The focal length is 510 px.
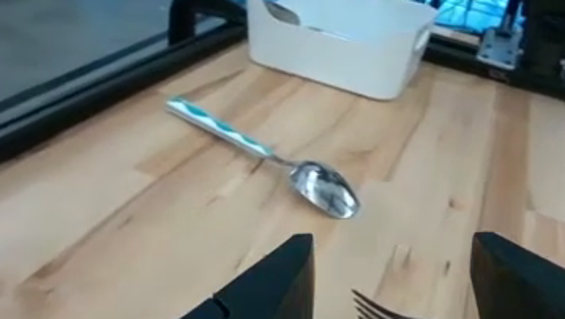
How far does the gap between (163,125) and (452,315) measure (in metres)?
0.280

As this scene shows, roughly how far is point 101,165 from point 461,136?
328mm

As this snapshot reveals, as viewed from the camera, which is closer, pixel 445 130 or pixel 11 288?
pixel 11 288

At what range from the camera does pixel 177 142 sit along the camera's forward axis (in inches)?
16.84

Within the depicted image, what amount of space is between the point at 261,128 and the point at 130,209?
15.2 cm

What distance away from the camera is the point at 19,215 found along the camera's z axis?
1.098 ft

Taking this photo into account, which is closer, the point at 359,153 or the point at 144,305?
the point at 144,305

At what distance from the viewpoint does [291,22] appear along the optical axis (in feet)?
1.799

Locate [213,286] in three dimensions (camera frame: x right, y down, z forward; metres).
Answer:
(-0.039, 0.073, 0.300)

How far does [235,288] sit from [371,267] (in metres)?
0.258

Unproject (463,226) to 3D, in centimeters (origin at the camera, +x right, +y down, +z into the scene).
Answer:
(13.6, 5.0, 37.0)

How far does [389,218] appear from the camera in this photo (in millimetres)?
371

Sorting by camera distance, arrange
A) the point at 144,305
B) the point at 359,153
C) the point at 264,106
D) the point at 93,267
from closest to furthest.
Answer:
1. the point at 144,305
2. the point at 93,267
3. the point at 359,153
4. the point at 264,106

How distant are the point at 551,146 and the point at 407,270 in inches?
11.02

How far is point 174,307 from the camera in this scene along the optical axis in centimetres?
28.4

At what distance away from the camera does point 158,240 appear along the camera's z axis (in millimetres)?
327

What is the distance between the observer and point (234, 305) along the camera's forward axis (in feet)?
0.239

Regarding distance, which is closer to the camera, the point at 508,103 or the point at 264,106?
the point at 264,106

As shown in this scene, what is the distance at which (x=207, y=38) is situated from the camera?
0.599 metres

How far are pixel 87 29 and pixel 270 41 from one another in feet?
8.361

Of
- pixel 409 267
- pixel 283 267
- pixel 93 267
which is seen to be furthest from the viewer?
pixel 409 267

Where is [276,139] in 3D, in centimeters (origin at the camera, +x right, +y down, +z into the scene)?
(-0.4, -1.7, 45.1)

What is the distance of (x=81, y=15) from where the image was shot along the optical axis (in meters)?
3.007
